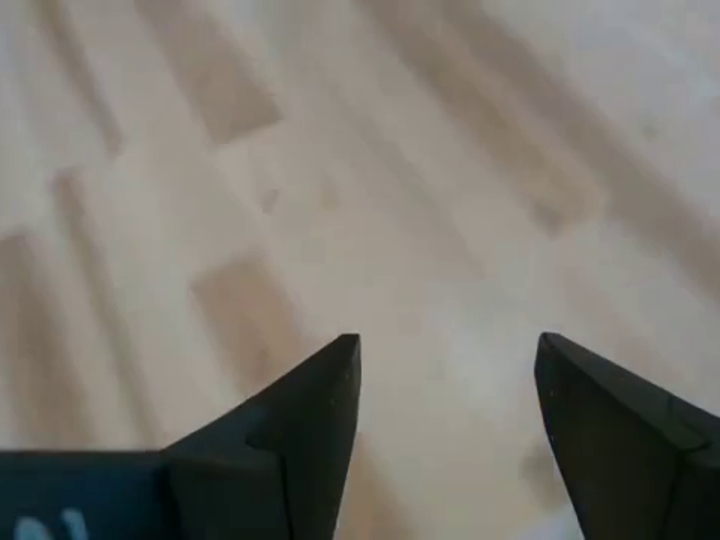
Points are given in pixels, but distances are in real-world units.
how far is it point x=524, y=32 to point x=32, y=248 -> roughly 32.9 cm
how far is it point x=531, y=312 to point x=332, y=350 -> roughly 16.2 cm
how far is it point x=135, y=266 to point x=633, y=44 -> roughly 34.6 cm
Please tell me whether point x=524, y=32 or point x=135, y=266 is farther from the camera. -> point x=524, y=32
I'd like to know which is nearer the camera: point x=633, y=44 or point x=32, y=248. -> point x=32, y=248
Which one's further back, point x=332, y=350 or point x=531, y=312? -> point x=531, y=312
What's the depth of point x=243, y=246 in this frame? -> roughly 25.9 cm
